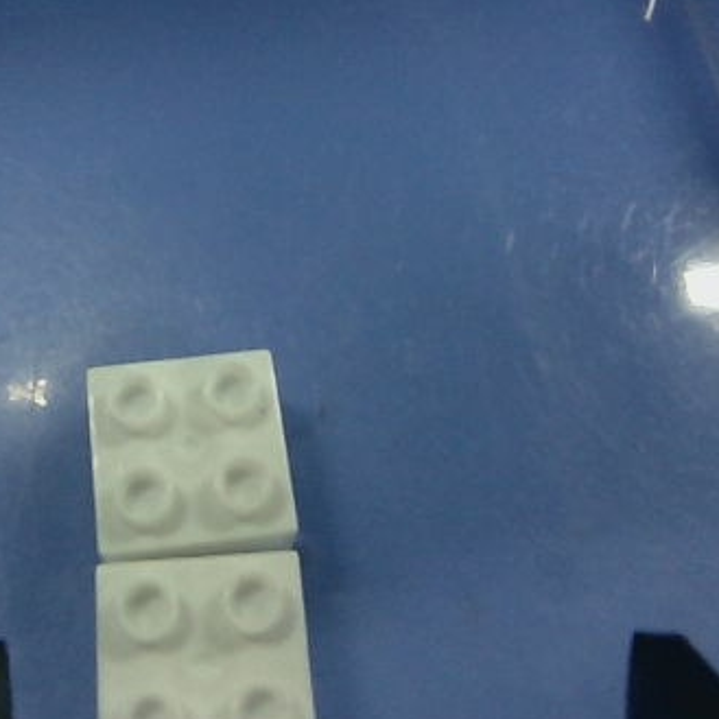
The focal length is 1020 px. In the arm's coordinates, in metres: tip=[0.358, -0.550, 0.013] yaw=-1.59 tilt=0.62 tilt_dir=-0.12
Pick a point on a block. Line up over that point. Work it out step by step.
Block: pixel (202, 634)
Spot straight below the gripper: (313, 660)
Offset right in the image ≈ -0.018 m
Offset up in the image ≈ 0.003 m
Image right, in the arm's axes = (cos(yaw), sin(yaw)) = (cos(-1.59), sin(-1.59)) = (-0.019, -1.000)
Image up, in the arm's axes = (-sin(yaw), cos(yaw)) = (1.000, -0.019)
Move = offset right × image right + offset up × image up = -0.018 × (-0.019, -1.000) + 0.003 × (1.000, -0.019) = (0.003, 0.018) m
Goal = tip + move = (0.358, -0.550) + (0.003, 0.018) = (0.361, -0.532) m
Distance to move = √(0.003² + 0.018²) = 0.018 m
Lined up before the move (within 0.02 m)? 0.018 < 0.02, so yes
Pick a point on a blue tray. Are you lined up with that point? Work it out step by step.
Blue tray: pixel (499, 97)
Spot straight below the gripper: (313, 660)
Offset right in the image ≈ 0.049 m
Offset up in the image ≈ 0.120 m
Image right, in the arm's axes = (cos(yaw), sin(yaw)) = (cos(-1.59), sin(-1.59)) = (-0.019, -1.000)
Image up, in the arm's axes = (-sin(yaw), cos(yaw)) = (1.000, -0.019)
Move = offset right × image right + offset up × image up = 0.049 × (-0.019, -1.000) + 0.120 × (1.000, -0.019) = (0.119, -0.051) m
Goal = tip + move = (0.358, -0.550) + (0.119, -0.051) = (0.477, -0.601) m
Distance to move = √(0.119² + (-0.051)²) = 0.129 m
Lined up (within 0.02 m)? 0.129 ≥ 0.02, so no
